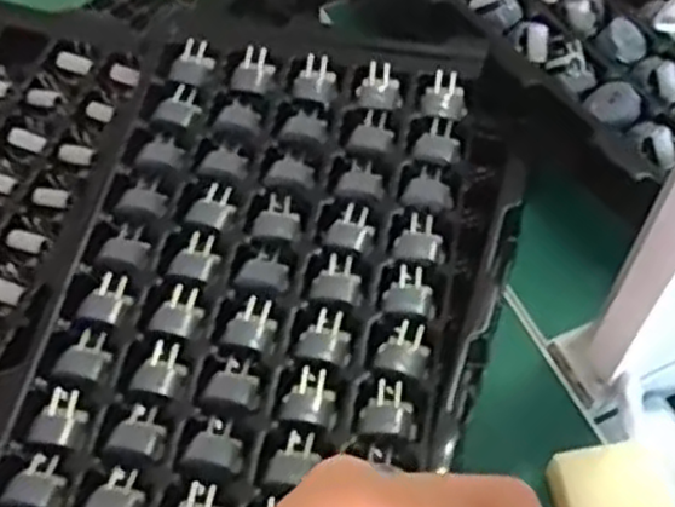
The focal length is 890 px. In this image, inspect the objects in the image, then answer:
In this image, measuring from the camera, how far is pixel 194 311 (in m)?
0.444

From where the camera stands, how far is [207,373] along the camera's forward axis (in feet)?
1.378

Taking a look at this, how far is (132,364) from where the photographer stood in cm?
42.3

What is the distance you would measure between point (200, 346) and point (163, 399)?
3.1cm

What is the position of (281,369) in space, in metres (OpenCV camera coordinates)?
(-0.027, 0.055, 0.420)

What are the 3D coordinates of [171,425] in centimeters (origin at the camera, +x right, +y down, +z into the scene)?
(-7.7, 8.0, 41.1)

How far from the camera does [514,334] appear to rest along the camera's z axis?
483mm

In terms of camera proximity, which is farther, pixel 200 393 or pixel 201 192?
pixel 201 192

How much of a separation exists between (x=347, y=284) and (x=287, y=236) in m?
0.043

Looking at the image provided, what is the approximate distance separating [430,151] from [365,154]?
0.035 metres

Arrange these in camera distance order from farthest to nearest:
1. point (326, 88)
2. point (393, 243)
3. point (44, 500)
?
point (326, 88), point (393, 243), point (44, 500)

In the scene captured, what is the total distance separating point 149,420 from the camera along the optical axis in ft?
1.350

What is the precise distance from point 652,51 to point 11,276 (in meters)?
0.379

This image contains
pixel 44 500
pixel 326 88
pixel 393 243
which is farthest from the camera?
pixel 326 88

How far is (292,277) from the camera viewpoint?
450 millimetres

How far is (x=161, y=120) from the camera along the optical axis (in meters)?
0.510

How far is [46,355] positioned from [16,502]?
0.071 m

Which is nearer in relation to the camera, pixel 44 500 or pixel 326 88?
pixel 44 500

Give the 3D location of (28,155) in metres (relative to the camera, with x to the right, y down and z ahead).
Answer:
(-0.185, -0.058, 0.537)

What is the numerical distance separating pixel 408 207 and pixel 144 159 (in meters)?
0.145

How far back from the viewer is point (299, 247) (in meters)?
0.460

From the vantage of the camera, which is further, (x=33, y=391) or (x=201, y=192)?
(x=201, y=192)

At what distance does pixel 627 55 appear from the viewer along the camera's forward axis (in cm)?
51.5
